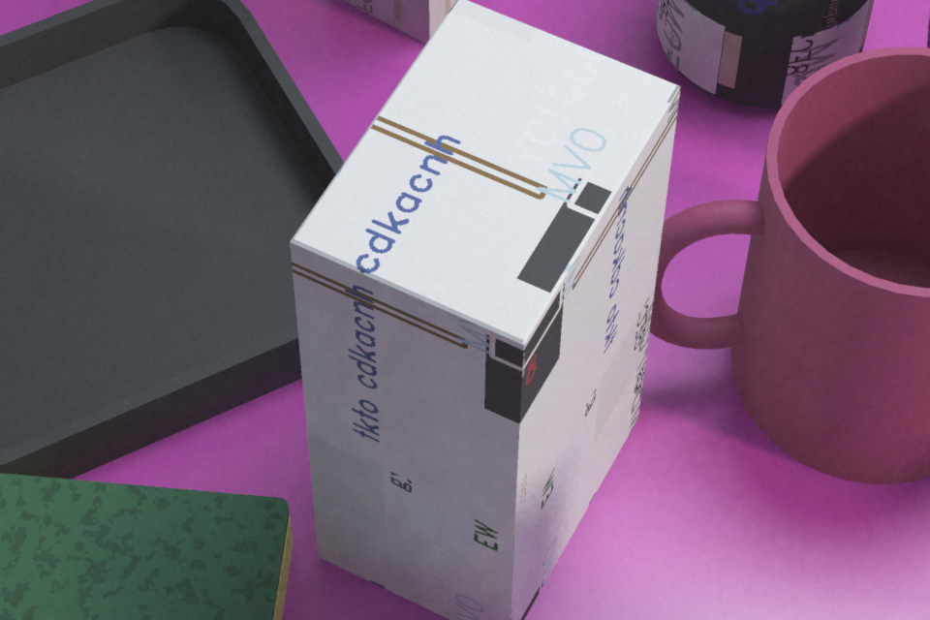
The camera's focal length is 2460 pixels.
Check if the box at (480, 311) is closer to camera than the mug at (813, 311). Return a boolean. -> True
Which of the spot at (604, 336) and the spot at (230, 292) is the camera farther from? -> The spot at (230, 292).
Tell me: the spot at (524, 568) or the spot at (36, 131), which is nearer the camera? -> The spot at (524, 568).
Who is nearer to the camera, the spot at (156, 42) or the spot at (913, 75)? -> The spot at (913, 75).
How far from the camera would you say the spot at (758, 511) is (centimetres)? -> 75.4 centimeters.
